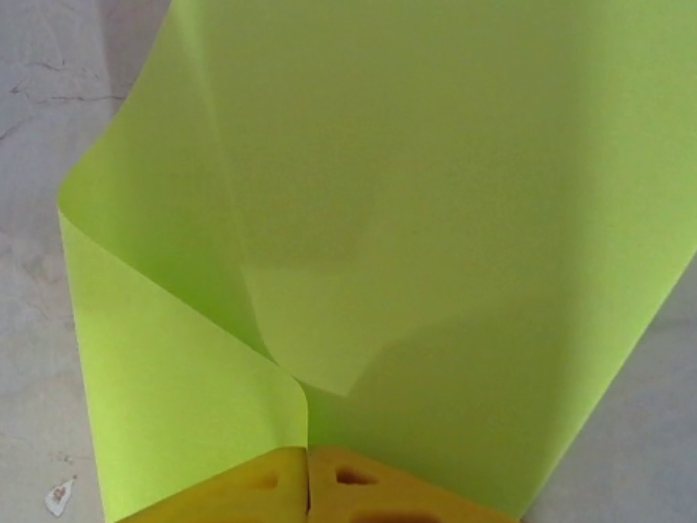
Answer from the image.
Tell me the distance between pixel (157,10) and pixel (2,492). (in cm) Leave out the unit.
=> 10.8
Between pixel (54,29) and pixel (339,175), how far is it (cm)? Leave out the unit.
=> 7.9
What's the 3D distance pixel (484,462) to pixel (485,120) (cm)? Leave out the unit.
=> 4.7
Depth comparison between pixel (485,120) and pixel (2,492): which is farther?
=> pixel (2,492)
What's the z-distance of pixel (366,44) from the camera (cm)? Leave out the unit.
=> 9.5
